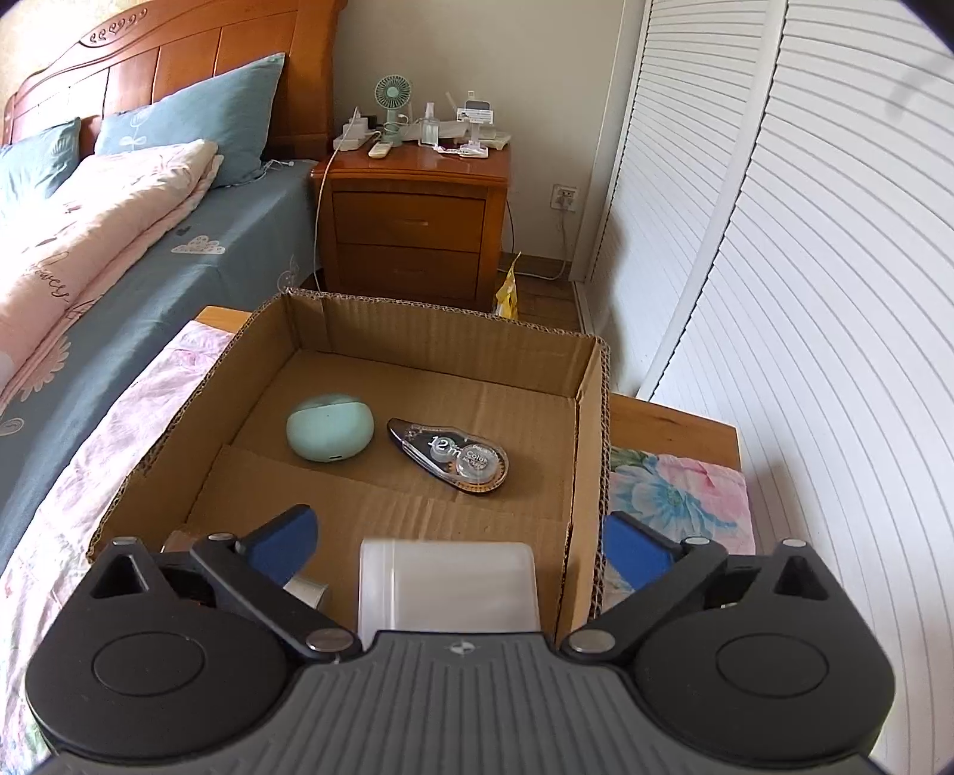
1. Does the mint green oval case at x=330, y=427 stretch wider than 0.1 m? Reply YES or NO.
NO
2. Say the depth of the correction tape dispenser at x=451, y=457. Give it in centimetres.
about 28.6 cm
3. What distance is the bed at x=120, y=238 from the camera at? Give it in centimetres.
about 62.3 cm
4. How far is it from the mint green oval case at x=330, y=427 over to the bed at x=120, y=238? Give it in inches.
about 29.6 in
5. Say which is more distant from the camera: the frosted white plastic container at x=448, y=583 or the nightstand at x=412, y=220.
the nightstand
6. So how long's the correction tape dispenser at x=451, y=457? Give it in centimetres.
about 8.4 cm
